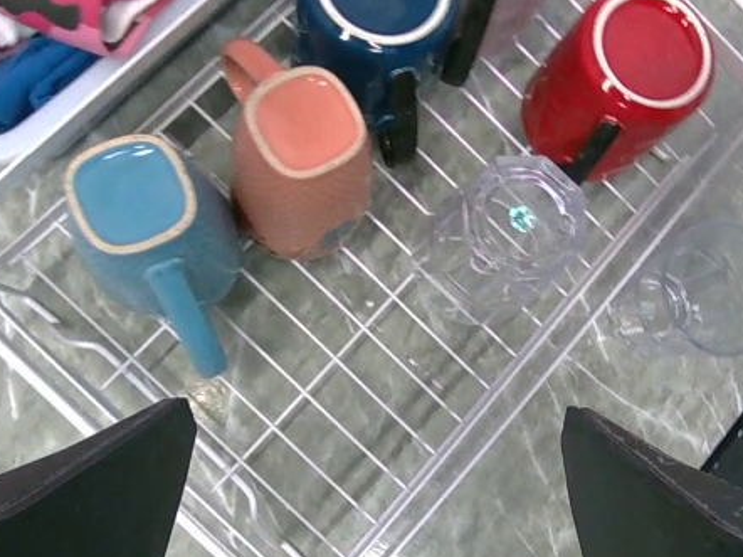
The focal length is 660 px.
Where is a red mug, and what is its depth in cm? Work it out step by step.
Pixel: (624, 68)
Edges: (561, 37), (669, 128)
Size in the image = √((669 − 561)² + (128 − 37)²) = 141 px
Physical size ≈ 7.9 cm
Depth = focal length × physical size ÷ size in the image = 660 × 7.9 ÷ 141 = 37.0 cm
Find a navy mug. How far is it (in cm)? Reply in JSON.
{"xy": [372, 0], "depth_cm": 33.0}
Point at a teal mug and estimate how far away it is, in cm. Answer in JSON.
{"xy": [137, 219], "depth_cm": 27.9}
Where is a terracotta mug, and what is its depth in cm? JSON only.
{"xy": [301, 152], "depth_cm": 29.5}
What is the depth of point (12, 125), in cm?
34.6
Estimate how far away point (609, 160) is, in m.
0.396
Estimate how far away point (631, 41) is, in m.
0.352
